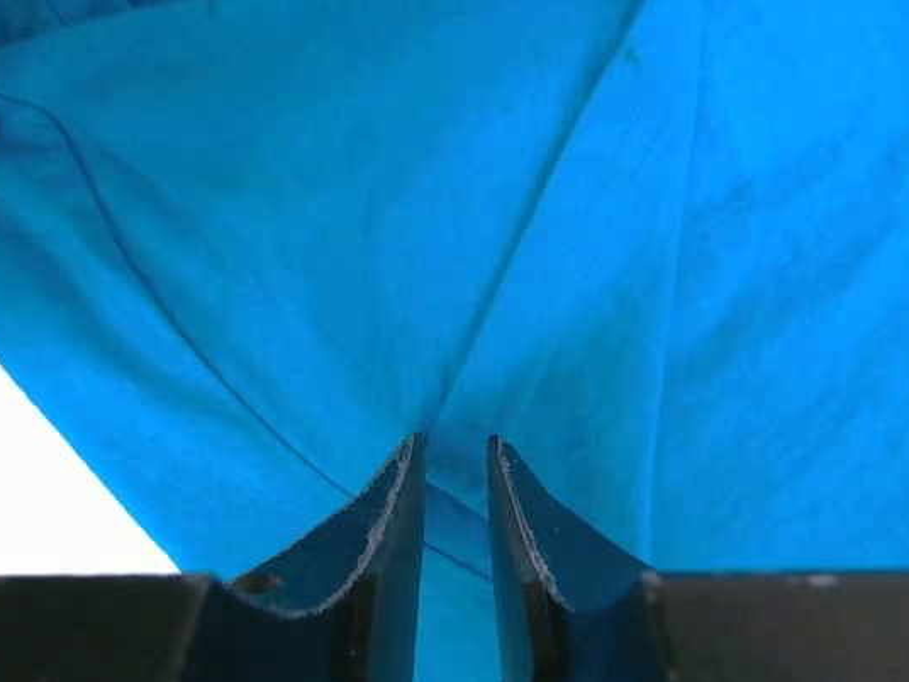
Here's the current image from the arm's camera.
Determine whether the gripper is lined up with the blue cloth located at <346, 178> to a tolerance of 3 cm. -> Nope.
what's the forward distance to the blue cloth located at <346, 178> from the fingertips along the tool axis -> 5.5 cm.
